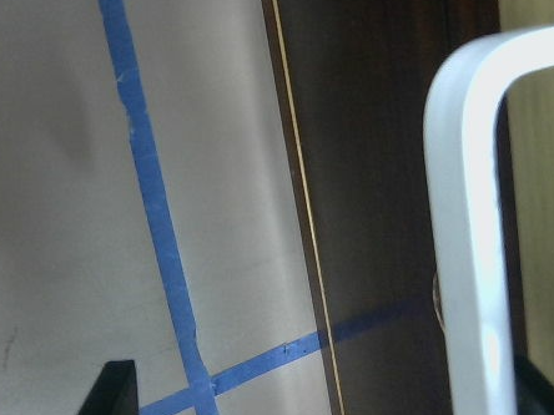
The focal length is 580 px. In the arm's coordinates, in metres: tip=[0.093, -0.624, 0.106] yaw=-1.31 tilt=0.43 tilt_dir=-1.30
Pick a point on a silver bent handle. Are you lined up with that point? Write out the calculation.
Silver bent handle: at (474, 237)
Spot straight below the gripper: (195, 270)
Error right in the image ≈ 0.012 m
Error up in the image ≈ 0.045 m
Image right, in the arm's axes = (cos(yaw), sin(yaw)) = (cos(-1.31), sin(-1.31)) = (0.258, -0.966)
Image up, in the arm's axes = (-sin(yaw), cos(yaw)) = (0.966, 0.258)
Move = error right × image right + error up × image up = 0.012 × (0.258, -0.966) + 0.045 × (0.966, 0.258) = (0.047, 0.000) m
Target = tip + move = (0.093, -0.624) + (0.047, 0.000) = (0.140, -0.624) m
Distance to move = √(0.047² + 0.000²) = 0.047 m
Lined up (within 0.02 m)? 0.047 ≥ 0.02, so no
